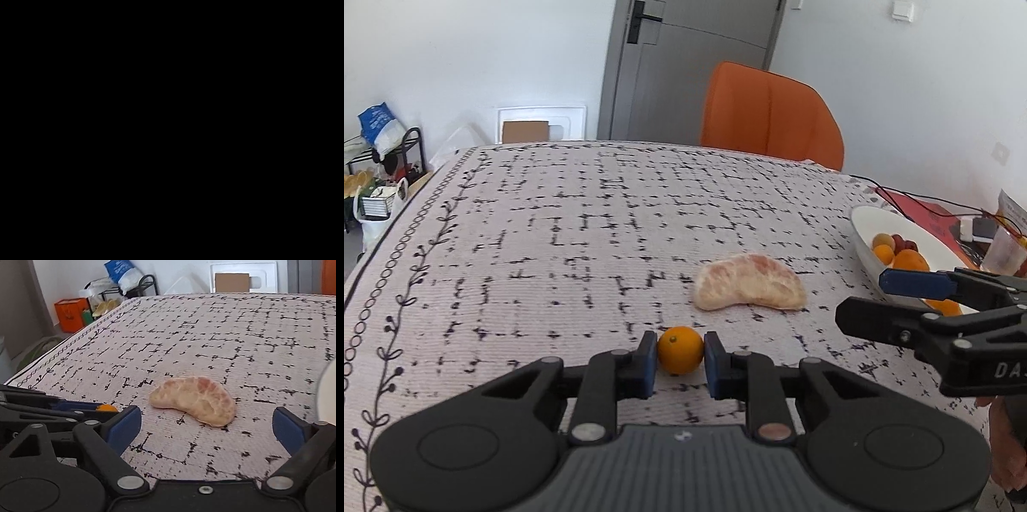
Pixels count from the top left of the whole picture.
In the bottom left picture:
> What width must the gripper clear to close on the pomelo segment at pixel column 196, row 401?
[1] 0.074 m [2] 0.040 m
2
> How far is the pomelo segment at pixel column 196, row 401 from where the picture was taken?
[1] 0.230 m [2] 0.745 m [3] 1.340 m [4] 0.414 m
1
